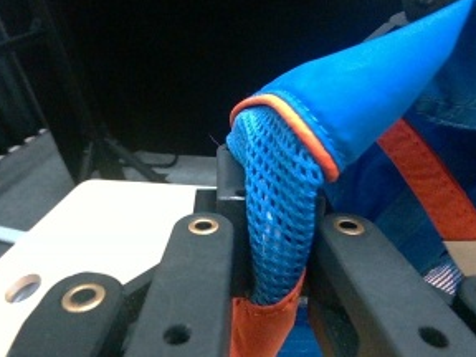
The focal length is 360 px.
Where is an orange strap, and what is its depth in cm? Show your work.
Pixel: (442, 195)
Opposite edges: (417, 197), (450, 175)
Size in the image = sqrt((450 - 417)^2 + (197 - 175)^2) = 40 px
Actual size: about 1.4 cm
Distance = focal length * actual size / size in the image = 360 * 1.4 / 40 = 12.6 cm
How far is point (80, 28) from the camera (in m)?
1.66
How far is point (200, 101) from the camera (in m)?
1.67
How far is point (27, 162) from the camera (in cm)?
221.4
